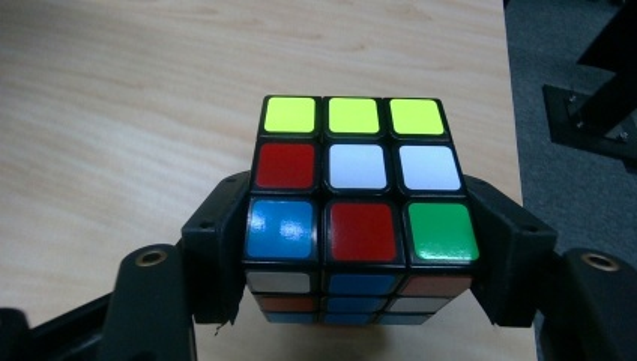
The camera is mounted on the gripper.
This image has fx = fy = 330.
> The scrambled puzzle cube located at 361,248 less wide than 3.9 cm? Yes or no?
No
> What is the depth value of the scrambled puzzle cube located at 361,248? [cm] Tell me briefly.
Roughly 7 cm.
